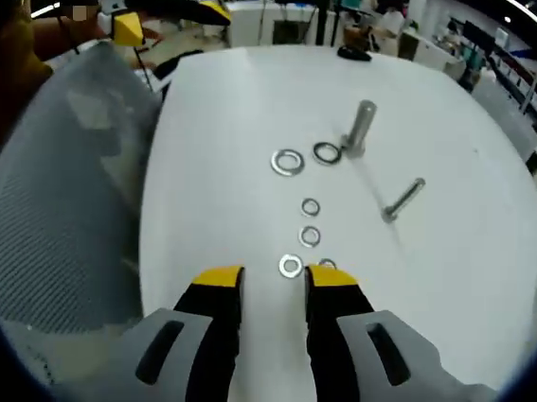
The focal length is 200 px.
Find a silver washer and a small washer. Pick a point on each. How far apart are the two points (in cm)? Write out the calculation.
Silver washer: at (283, 170), depth ~ 20.3 cm
Small washer: at (319, 146), depth ~ 22.5 cm
Offset across the image ~ 5.3 cm
Depth offset = 22.5 - 20.3 = 2.2 cm
Distance = sqrt(offset across the image**2 + depth offset**2) = sqrt(5.3**2 + 2.2**2) = 5.7 cm
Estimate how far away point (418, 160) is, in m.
0.219
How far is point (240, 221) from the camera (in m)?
0.170
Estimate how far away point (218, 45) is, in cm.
261.1
